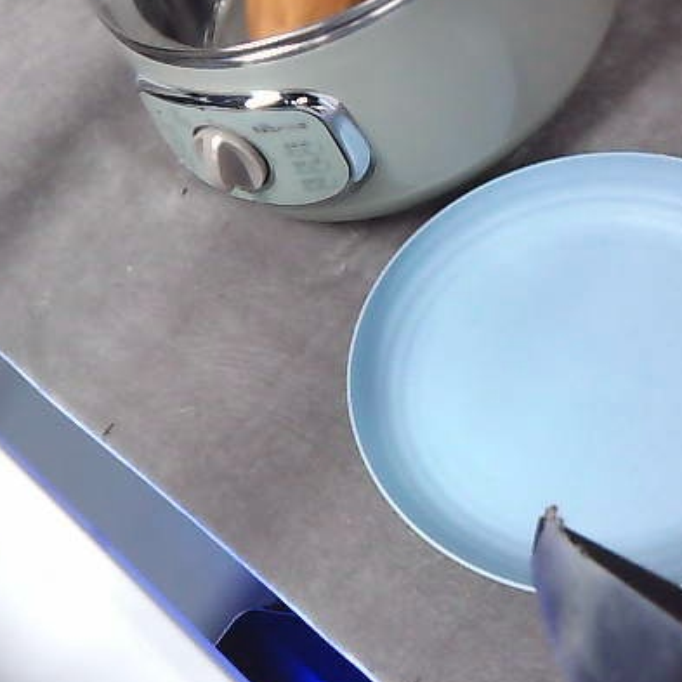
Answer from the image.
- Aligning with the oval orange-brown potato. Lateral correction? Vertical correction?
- 12 millimetres to the right and 107 millimetres up should do it.
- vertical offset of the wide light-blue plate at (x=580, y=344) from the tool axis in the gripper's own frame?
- In gripper coordinates, the vertical correction needed to align with the wide light-blue plate at (x=580, y=344) is 36 millimetres down.
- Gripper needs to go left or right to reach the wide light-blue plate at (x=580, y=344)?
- Right, judging by the image.
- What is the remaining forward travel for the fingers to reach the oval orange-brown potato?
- Close to 298 millimetres.
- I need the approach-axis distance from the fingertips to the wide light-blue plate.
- Approximately 216 millimetres.
